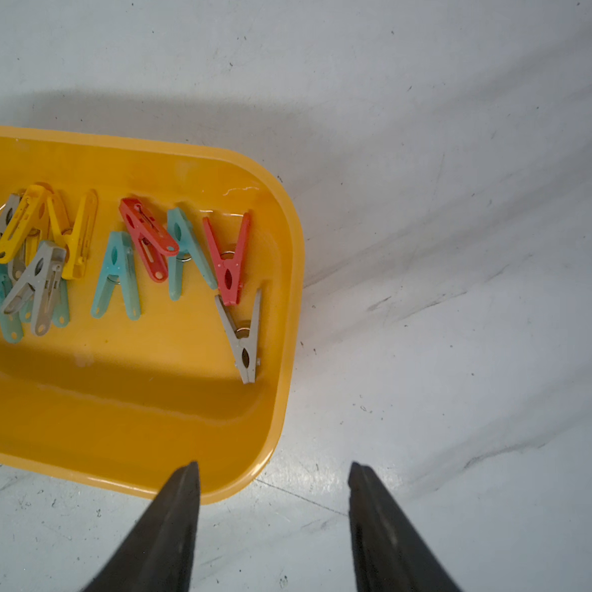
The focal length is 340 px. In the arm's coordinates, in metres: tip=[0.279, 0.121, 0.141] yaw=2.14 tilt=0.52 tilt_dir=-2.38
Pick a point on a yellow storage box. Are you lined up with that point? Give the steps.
Yellow storage box: pixel (66, 137)
Where the gripper would land: (299, 385)
Error right in the image ≈ -0.119 m
Error up in the image ≈ 0.129 m
Image right, in the arm's axes = (cos(yaw), sin(yaw)) = (cos(2.14), sin(2.14)) = (-0.539, 0.842)
Image up, in the arm's axes = (-sin(yaw), cos(yaw)) = (-0.842, -0.539)
Move = error right × image right + error up × image up = -0.119 × (-0.539, 0.842) + 0.129 × (-0.842, -0.539) = (-0.044, -0.170) m
Target = tip + move = (0.279, 0.121) + (-0.044, -0.170) = (0.235, -0.049) m
Length of the move = √((-0.044)² + (-0.170)²) = 0.176 m
Lined up (within 0.02 m)? 0.176 ≥ 0.02, so no
